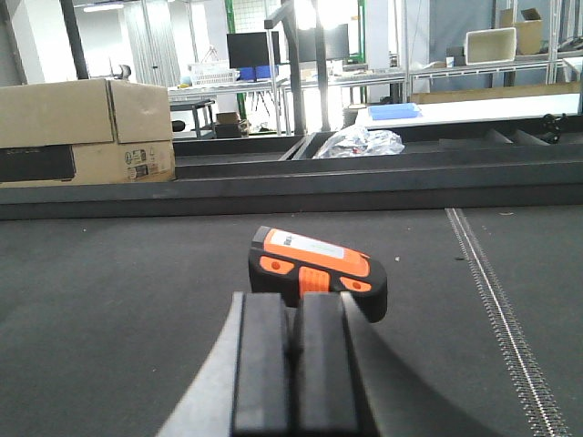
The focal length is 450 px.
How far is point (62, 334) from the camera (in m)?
0.570
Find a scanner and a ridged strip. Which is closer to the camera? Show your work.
Scanner: at (319, 268), depth ≈ 31.6 cm
Ridged strip: at (496, 300), depth ≈ 54.2 cm
Compare the depths: 31.6 < 54.2
Closer to the camera: scanner
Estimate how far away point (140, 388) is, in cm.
45.9
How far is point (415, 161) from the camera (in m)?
1.089
